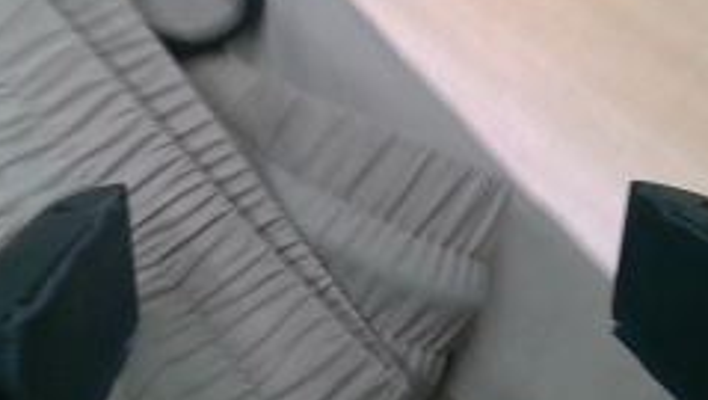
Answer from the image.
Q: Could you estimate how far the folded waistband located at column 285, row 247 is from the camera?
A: 135 millimeters.
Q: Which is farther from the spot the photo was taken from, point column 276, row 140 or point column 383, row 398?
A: Point column 276, row 140.
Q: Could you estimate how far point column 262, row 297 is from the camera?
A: 126 millimeters.
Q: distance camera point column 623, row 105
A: 201 millimeters.
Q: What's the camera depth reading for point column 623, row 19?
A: 216 millimeters.
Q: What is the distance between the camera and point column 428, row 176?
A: 158 millimeters.
